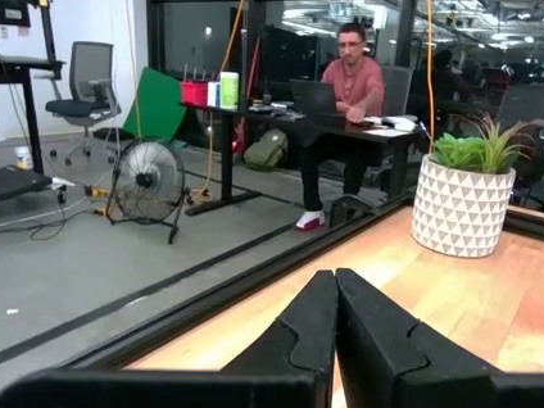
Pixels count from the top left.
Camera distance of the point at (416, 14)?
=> ~315.5 cm
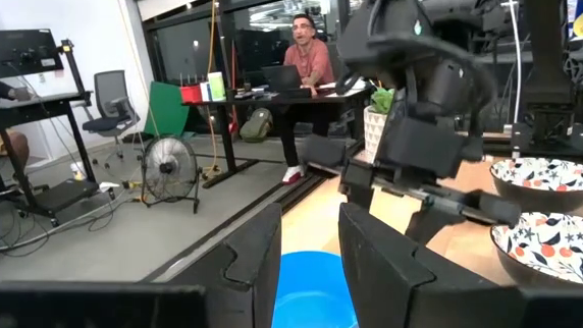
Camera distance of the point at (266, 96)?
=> ~237.5 cm
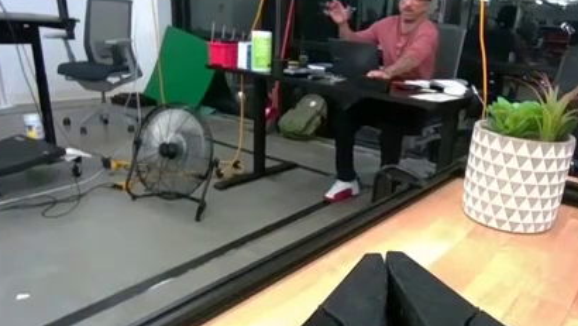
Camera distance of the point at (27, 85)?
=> ~396.6 cm
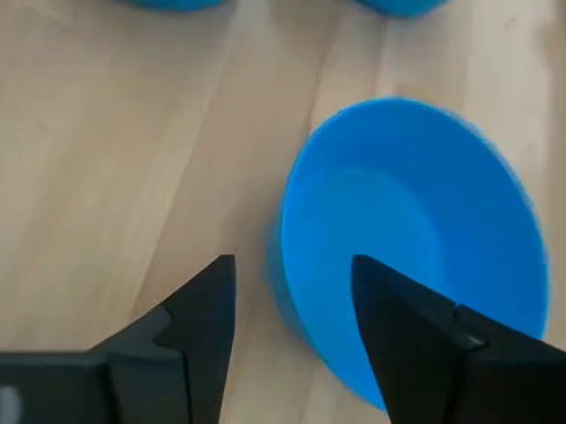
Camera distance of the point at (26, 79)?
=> ~15.6 cm
